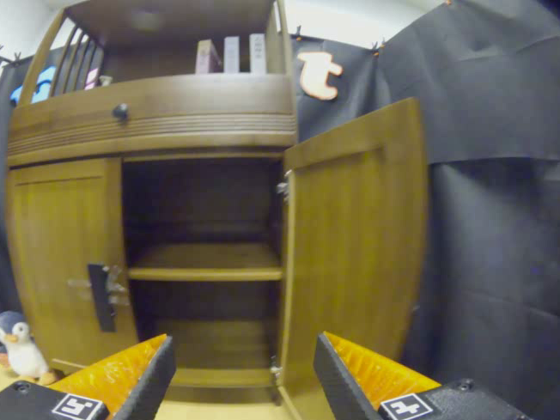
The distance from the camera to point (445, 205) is 0.80 m.
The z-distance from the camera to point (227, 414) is 0.44 m.
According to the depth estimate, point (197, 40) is 0.77 m from the camera.
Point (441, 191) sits 0.82 m from the camera.
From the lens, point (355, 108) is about 1.09 m away.
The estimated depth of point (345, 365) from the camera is 0.11 m.
